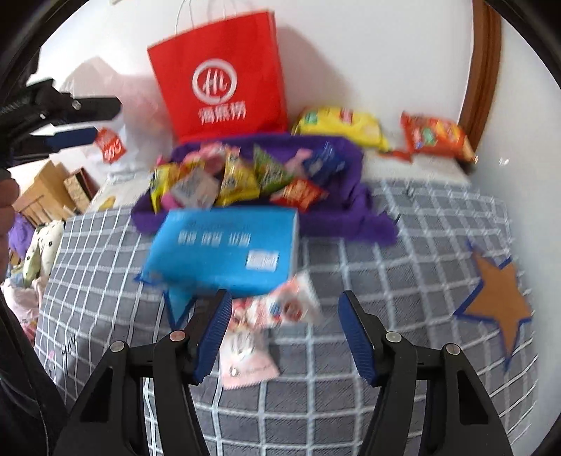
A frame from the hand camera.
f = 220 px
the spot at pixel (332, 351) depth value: 18.0 centimeters
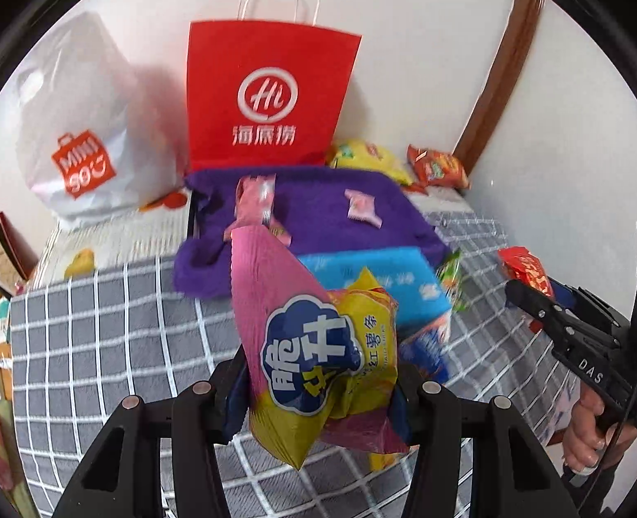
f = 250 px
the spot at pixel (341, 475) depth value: 15.2 centimeters
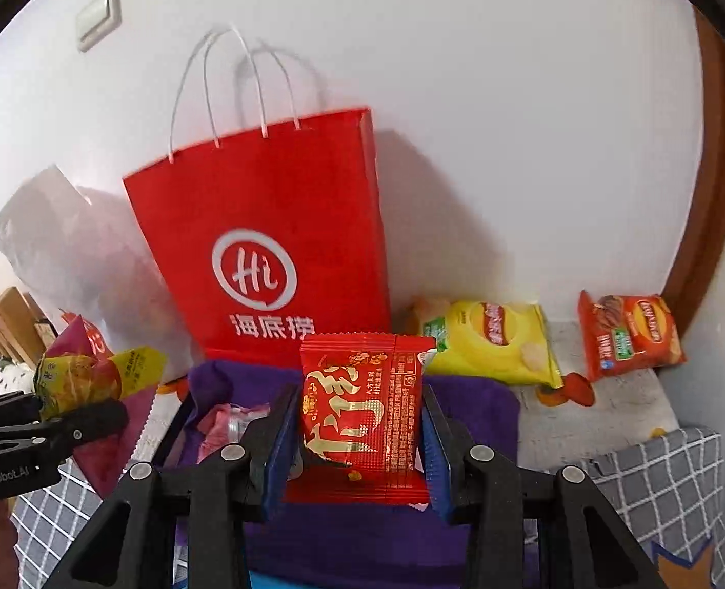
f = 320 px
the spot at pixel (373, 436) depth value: 9.5 centimeters
